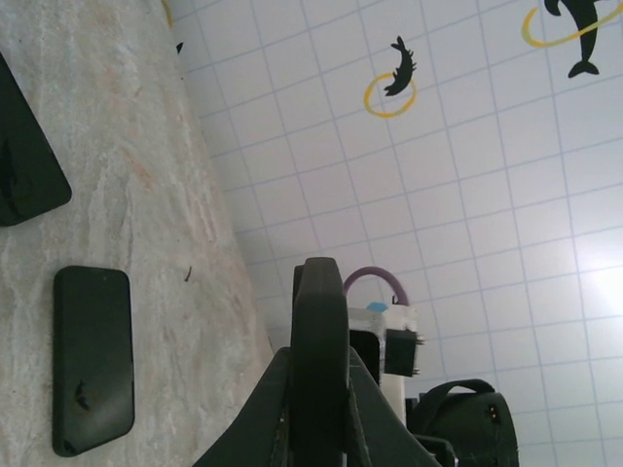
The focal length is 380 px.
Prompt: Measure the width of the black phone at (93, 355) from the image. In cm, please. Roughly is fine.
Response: 7 cm

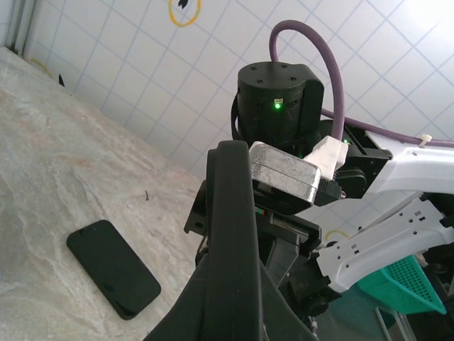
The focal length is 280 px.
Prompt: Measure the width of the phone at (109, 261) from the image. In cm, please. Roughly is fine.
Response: 7 cm

